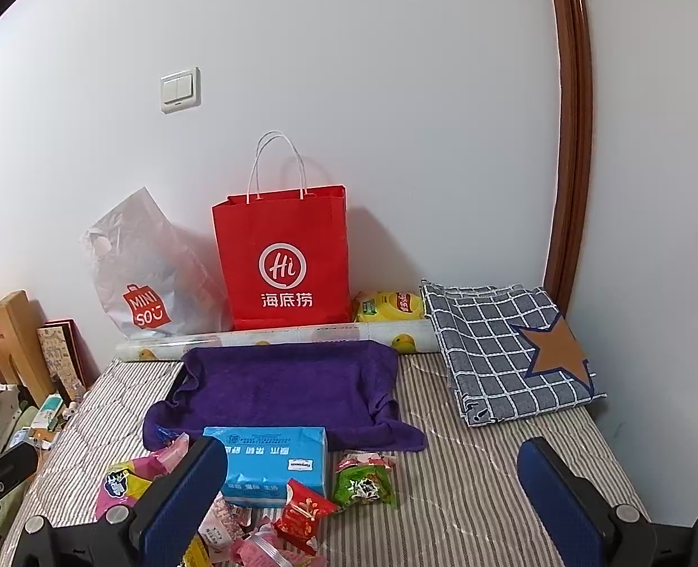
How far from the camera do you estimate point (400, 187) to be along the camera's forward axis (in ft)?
2.195

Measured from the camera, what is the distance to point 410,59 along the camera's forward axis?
0.570 meters

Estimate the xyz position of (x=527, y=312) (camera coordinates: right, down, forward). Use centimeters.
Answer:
(34.0, 4.6, 60.2)

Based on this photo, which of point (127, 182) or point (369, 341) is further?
point (127, 182)

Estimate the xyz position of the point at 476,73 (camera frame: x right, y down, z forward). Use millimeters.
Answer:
(239, -435, 573)

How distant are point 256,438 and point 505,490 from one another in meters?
0.306

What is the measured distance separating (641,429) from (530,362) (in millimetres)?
251

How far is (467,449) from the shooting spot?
399mm

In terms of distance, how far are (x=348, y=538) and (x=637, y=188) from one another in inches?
26.86

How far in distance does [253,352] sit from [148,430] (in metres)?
0.233

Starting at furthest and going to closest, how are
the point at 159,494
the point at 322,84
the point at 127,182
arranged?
the point at 127,182 > the point at 322,84 > the point at 159,494

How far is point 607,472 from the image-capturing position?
1.055ft

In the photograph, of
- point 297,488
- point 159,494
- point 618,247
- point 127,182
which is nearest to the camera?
point 159,494

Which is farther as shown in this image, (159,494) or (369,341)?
(369,341)

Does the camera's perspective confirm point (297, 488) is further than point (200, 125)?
No

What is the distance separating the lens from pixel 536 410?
42.7 centimetres

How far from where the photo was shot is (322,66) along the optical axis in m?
0.578

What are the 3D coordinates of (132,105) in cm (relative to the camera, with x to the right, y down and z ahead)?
(-47.1, -41.1, 58.2)

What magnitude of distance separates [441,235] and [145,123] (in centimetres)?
68.6

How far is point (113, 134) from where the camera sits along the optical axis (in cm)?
60.1

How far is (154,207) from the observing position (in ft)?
1.848

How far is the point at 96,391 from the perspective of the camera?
0.525 metres

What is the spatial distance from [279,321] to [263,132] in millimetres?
370
